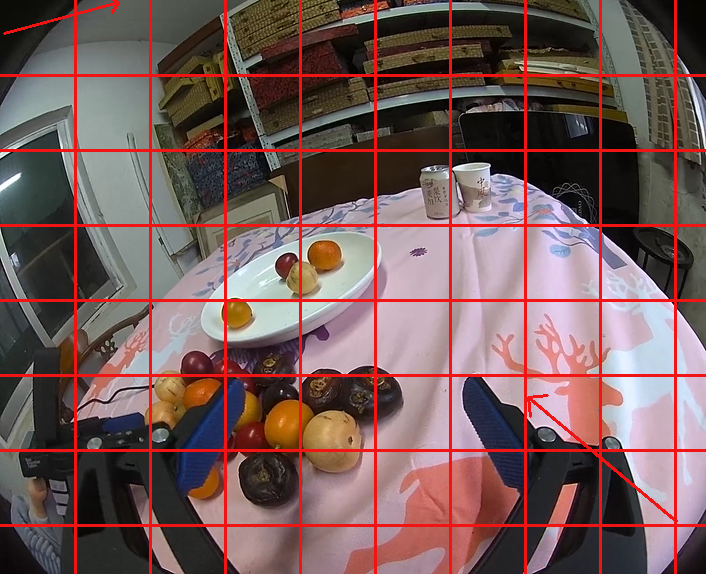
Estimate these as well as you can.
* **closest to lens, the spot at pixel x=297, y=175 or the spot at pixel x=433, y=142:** The spot at pixel x=433, y=142.
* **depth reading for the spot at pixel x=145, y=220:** 111.8 cm.
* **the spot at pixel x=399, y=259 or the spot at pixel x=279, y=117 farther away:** The spot at pixel x=279, y=117.
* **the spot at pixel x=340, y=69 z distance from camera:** 82.4 cm.
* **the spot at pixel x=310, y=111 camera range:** 101.3 cm.
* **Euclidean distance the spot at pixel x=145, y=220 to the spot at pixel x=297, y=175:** 88.7 cm.
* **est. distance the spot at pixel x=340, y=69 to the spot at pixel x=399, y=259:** 102.1 cm.
